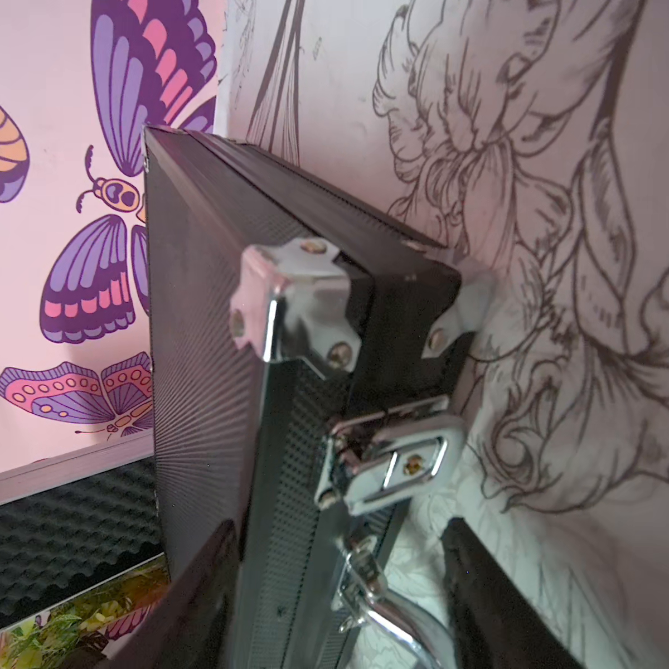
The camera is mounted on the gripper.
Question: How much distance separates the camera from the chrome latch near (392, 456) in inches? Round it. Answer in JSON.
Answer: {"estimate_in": 4}

